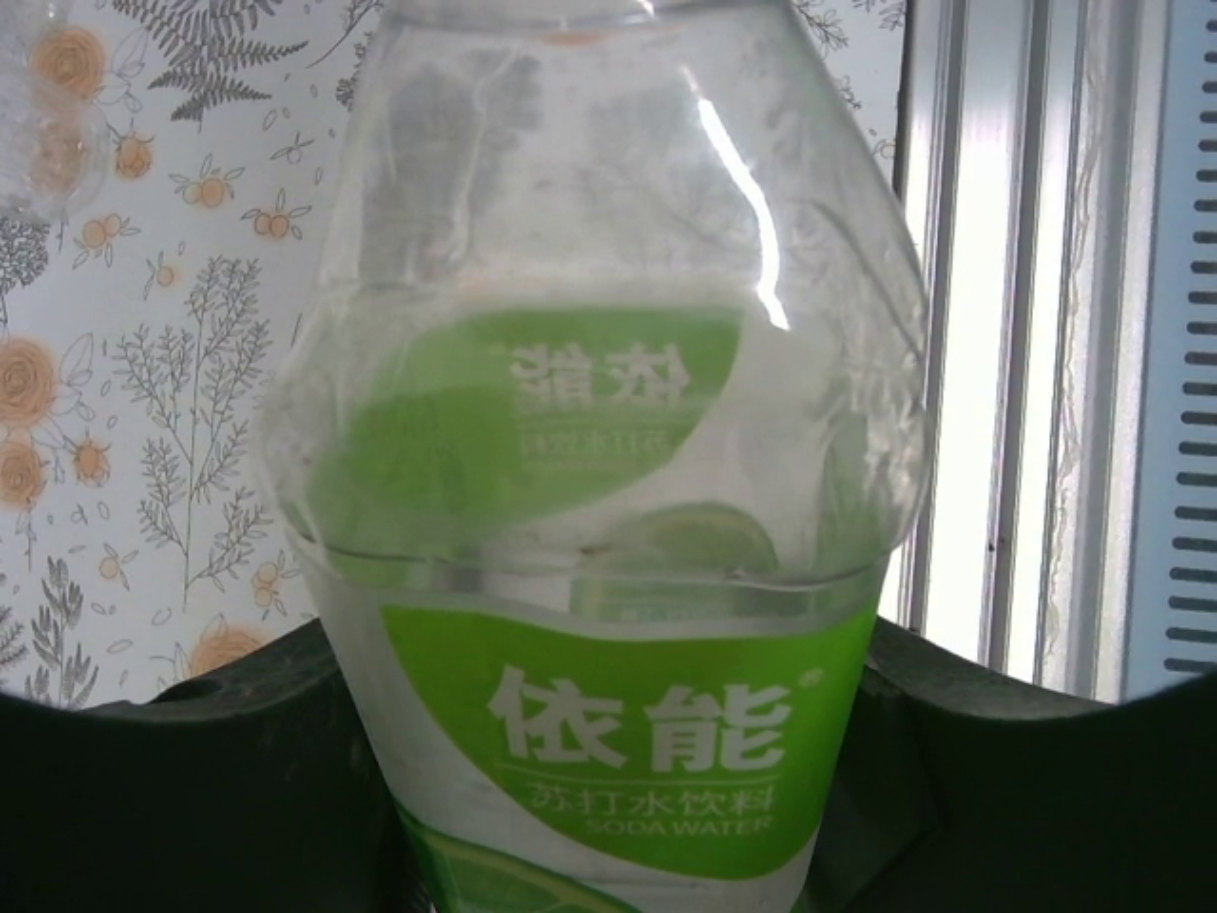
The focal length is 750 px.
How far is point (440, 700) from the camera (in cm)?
7.0
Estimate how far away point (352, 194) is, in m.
0.315
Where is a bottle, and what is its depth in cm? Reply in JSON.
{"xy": [577, 695], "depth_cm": 6.6}
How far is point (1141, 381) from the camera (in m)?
0.270
